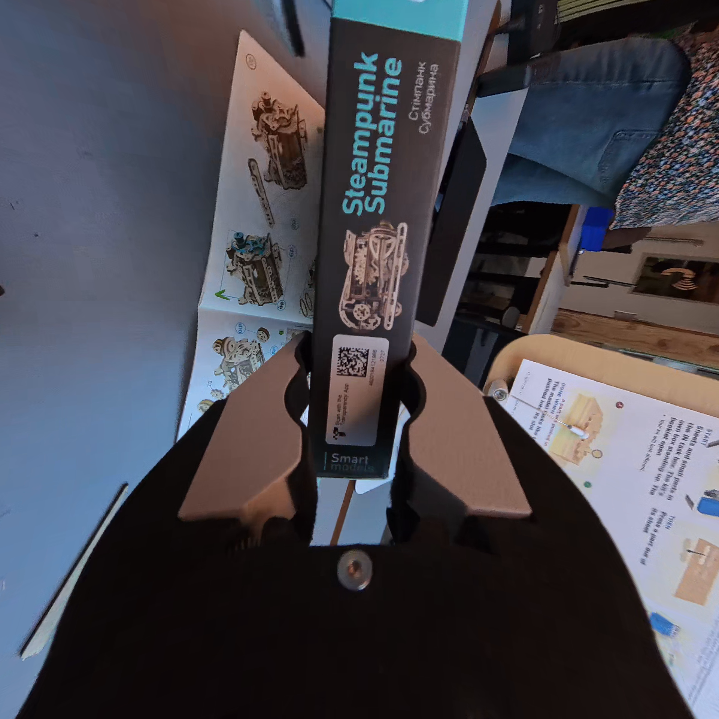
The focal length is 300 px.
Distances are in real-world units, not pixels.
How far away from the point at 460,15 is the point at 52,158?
0.163 m

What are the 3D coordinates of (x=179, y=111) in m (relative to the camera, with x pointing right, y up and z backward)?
(-0.092, 0.126, -0.154)

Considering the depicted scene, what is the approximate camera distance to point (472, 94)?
14.30 inches

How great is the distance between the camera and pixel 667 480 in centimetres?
28.9

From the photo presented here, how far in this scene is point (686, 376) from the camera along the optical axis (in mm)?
287

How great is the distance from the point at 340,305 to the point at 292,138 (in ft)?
0.552

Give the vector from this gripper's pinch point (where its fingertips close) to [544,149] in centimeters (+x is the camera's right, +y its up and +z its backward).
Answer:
(44.6, 49.1, -57.0)

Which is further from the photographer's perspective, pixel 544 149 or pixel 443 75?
pixel 544 149

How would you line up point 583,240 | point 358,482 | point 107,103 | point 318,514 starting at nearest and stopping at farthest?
point 107,103, point 318,514, point 358,482, point 583,240

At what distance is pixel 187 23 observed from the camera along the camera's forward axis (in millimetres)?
146

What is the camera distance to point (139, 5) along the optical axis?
132mm

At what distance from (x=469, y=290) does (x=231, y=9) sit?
2.654 m

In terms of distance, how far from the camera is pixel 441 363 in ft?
0.358

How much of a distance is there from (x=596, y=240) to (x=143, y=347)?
2186mm

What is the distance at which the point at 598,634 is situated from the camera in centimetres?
4.6

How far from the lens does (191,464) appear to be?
0.238ft

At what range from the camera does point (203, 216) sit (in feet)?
0.580

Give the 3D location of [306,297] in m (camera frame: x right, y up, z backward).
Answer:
(-0.044, 0.052, -0.250)

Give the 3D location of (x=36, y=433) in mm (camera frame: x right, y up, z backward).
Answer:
(-160, -36, -149)

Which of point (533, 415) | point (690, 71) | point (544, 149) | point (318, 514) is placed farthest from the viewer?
point (544, 149)

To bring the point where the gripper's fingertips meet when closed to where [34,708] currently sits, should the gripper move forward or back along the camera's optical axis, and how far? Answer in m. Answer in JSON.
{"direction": "back", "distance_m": 0.113}

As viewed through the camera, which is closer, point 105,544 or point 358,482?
point 105,544

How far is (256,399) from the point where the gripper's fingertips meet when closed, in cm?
7.2

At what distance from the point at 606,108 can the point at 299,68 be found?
76.7 cm

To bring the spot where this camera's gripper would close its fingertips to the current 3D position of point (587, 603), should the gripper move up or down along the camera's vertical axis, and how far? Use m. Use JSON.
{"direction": "down", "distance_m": 0.053}

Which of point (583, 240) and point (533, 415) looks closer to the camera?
point (533, 415)

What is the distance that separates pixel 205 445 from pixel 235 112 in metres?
0.192
